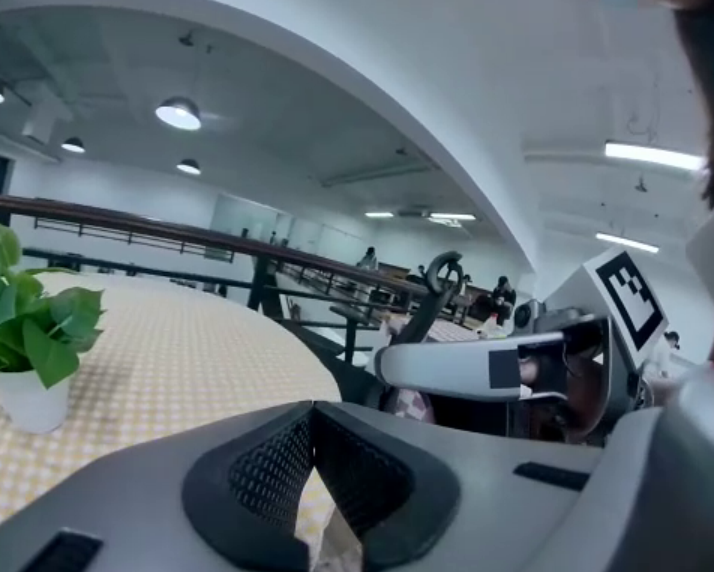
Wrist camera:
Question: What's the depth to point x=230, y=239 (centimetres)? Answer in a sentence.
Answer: Point x=230, y=239 sits 95.2 cm from the camera.

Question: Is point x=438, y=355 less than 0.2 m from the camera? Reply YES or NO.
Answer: YES

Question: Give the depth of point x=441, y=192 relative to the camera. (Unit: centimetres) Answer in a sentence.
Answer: The estimated depth of point x=441, y=192 from the camera is 511.9 cm.

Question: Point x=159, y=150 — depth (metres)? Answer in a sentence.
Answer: Point x=159, y=150 lies at roughly 3.312 m from the camera.

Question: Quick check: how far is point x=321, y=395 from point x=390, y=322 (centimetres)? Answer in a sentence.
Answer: The estimated distance from point x=390, y=322 to point x=321, y=395 is 104.5 cm.

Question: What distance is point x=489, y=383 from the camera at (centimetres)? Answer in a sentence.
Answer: The z-distance from the camera to point x=489, y=383 is 10.3 cm.

